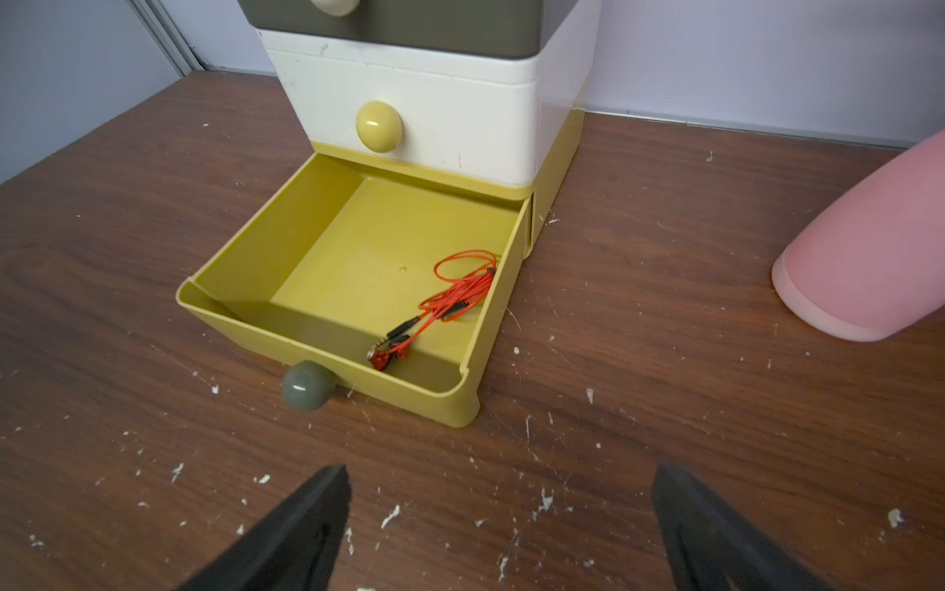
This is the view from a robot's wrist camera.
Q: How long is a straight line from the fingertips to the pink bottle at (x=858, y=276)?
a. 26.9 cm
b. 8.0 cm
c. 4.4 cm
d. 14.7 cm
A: a.
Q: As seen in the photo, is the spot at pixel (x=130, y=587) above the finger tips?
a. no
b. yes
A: a.
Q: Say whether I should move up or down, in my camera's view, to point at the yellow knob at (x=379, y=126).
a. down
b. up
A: b.
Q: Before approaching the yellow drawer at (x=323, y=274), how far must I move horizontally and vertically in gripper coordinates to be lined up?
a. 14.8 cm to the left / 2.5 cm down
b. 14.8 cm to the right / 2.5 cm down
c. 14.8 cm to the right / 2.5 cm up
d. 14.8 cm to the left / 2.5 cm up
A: a.
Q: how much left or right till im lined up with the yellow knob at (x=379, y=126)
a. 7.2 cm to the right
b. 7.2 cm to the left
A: b.
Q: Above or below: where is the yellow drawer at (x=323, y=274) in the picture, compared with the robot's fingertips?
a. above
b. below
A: a.
